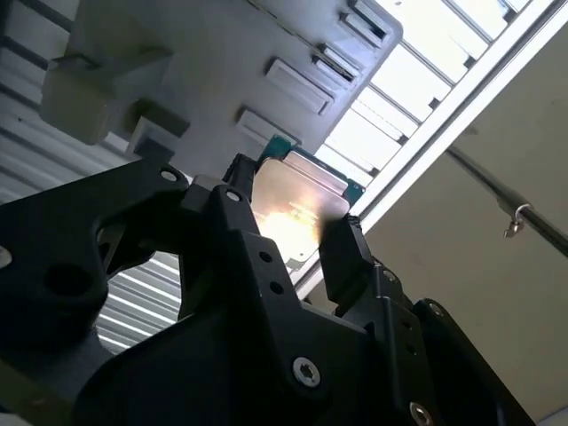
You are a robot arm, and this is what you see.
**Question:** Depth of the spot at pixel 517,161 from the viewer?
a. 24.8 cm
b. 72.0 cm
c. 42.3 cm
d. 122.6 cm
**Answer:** d. 122.6 cm

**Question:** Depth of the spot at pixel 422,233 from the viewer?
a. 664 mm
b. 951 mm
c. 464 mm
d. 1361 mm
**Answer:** d. 1361 mm

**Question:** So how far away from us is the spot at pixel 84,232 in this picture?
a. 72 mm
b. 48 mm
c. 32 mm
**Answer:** a. 72 mm

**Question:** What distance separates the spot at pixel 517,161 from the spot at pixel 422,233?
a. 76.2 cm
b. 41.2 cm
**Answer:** b. 41.2 cm

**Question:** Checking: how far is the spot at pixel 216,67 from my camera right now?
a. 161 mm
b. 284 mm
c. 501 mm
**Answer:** b. 284 mm

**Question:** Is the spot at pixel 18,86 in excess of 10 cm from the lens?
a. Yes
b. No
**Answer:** a. Yes

